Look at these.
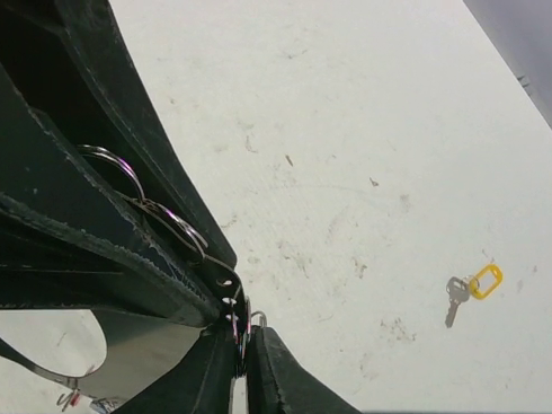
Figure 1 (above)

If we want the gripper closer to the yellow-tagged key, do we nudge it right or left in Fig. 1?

right

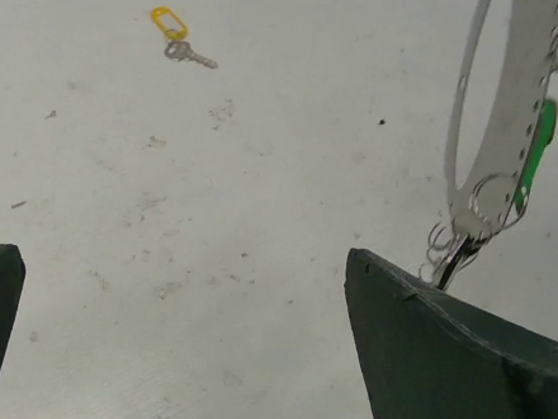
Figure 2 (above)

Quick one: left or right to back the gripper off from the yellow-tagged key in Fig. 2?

right

